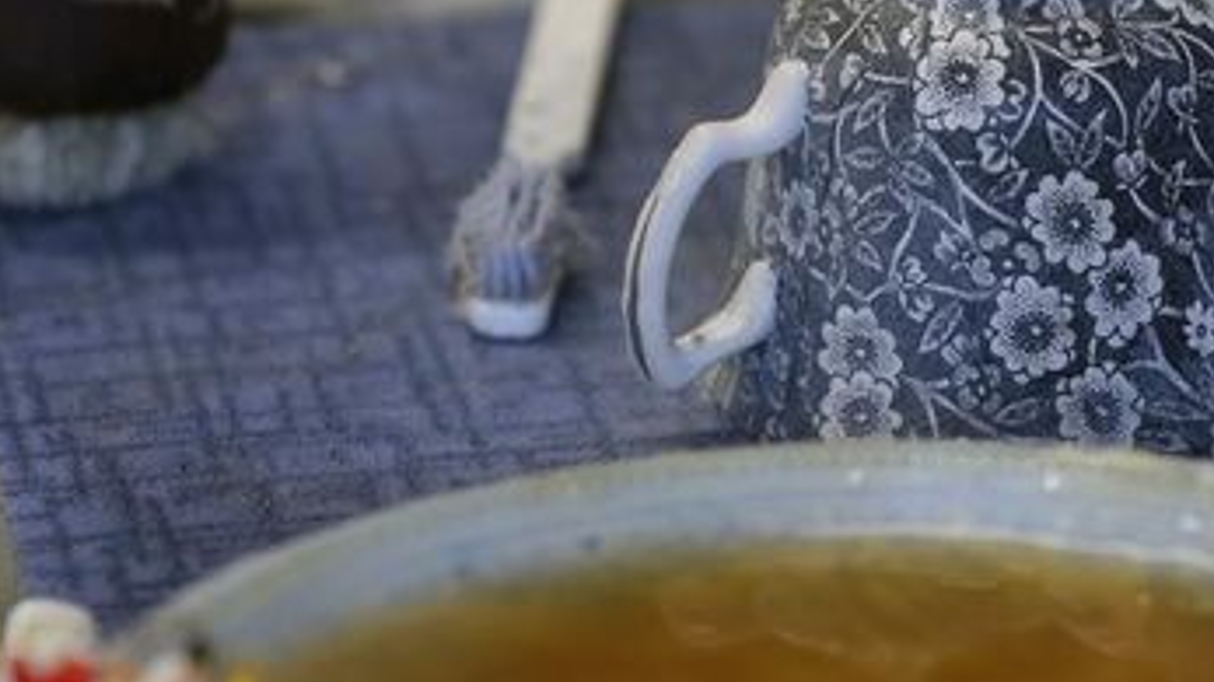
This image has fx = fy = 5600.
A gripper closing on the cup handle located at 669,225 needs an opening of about 2.2 cm.
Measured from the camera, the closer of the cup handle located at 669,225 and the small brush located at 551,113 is the cup handle.
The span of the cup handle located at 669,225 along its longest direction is 5.1 cm.
